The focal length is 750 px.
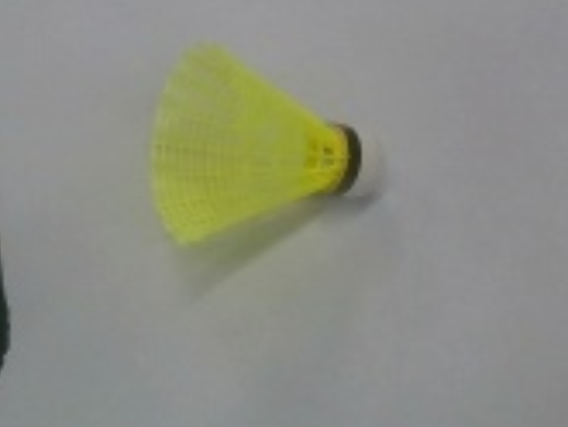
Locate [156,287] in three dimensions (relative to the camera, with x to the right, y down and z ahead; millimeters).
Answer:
(-43, 24, 249)

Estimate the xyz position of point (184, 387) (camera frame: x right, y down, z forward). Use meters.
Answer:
(-0.031, 0.054, 0.235)

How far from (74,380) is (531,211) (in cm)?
19.0

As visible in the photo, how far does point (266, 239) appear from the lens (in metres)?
0.269

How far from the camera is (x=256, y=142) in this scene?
0.245 meters

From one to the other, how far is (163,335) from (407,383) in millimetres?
83

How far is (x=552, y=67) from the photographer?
0.355 meters

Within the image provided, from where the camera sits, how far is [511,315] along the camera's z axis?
0.280 m

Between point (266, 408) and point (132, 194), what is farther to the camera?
point (132, 194)

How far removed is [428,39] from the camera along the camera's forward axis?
343mm

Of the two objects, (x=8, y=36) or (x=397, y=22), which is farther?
(x=397, y=22)

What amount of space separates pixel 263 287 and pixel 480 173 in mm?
110

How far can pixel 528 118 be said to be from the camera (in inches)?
13.13

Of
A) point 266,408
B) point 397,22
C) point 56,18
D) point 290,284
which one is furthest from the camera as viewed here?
point 397,22

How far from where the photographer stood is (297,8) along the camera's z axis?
33.1 cm

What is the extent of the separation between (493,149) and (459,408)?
0.116 m

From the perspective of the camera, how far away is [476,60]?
344 millimetres
